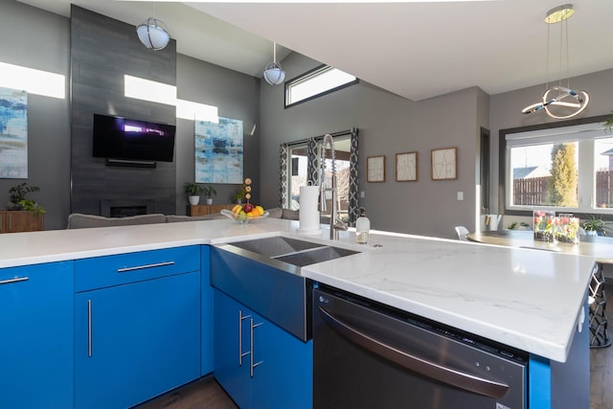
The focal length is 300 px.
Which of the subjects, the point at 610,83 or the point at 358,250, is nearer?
the point at 358,250

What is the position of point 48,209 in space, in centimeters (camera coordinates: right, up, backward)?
(-414, -8, -481)

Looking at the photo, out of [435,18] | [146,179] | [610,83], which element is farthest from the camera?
[146,179]

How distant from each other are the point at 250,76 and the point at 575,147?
6.43 metres

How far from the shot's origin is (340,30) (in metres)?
2.67

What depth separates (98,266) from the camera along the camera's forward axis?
1.31 m

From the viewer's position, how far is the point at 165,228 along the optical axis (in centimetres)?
201

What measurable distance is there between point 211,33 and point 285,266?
586 cm

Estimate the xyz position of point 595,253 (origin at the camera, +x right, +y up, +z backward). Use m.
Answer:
(1.97, -0.33, -2.04)

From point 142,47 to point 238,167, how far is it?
2895mm

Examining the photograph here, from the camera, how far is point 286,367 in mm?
1136

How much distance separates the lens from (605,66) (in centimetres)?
357

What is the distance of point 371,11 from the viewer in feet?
7.81

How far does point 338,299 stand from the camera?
898 mm

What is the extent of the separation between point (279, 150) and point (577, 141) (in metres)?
5.19

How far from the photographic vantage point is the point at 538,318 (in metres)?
0.60

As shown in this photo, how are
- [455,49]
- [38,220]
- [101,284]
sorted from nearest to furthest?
1. [101,284]
2. [455,49]
3. [38,220]

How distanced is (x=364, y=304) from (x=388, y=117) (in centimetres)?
465

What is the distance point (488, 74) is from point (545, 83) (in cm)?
103

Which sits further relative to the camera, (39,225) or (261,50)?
(261,50)

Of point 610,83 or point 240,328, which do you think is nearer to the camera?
point 240,328

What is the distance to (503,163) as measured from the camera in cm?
448

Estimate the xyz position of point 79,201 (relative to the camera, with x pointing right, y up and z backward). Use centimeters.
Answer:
(-364, 5, -479)
